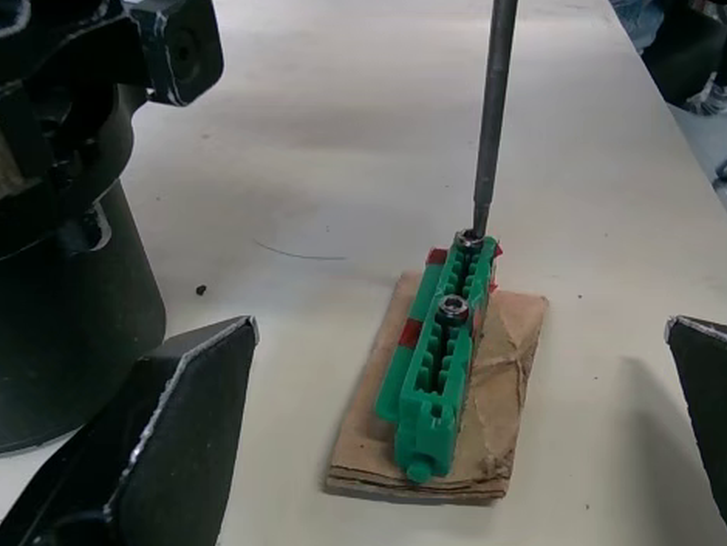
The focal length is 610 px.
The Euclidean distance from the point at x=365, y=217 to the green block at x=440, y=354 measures 5.7 cm.
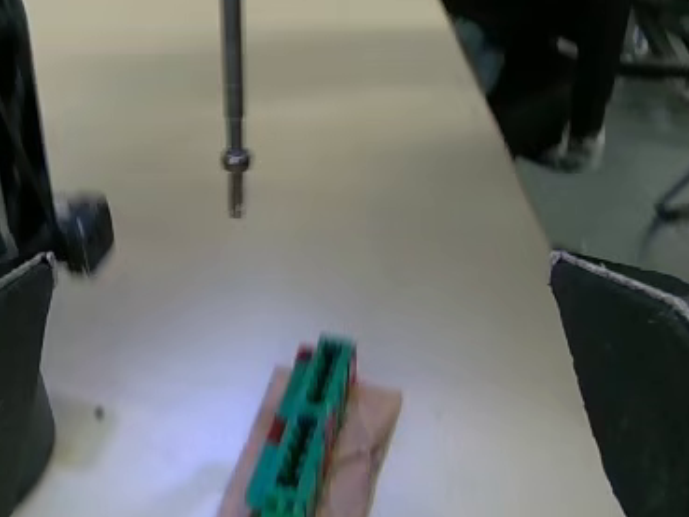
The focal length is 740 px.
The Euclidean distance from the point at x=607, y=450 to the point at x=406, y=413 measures 8.5 cm.
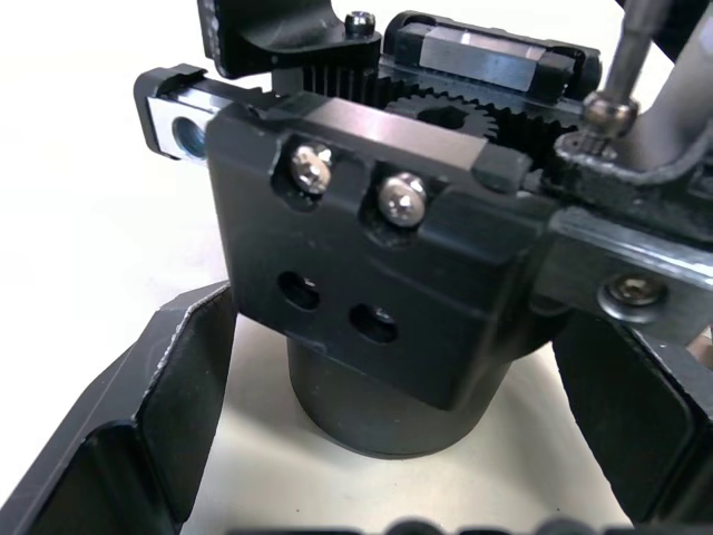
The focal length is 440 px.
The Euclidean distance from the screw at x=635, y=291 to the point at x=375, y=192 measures 3.1 cm.
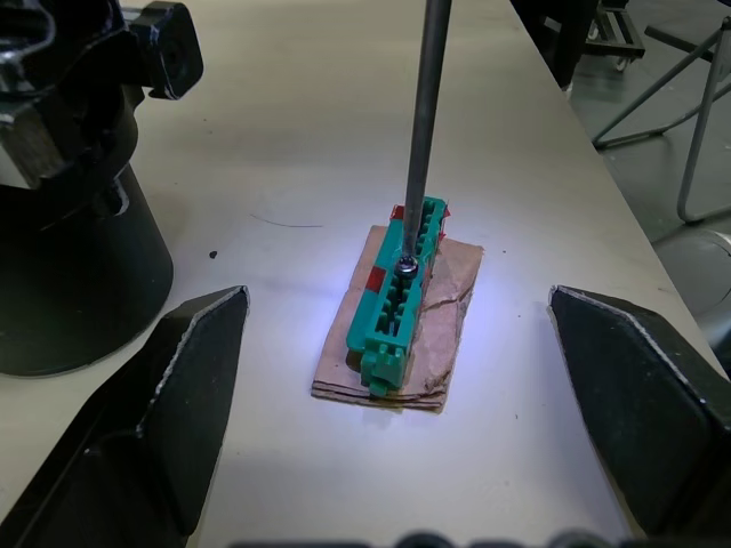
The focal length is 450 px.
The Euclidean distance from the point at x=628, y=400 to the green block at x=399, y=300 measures 4.5 cm.
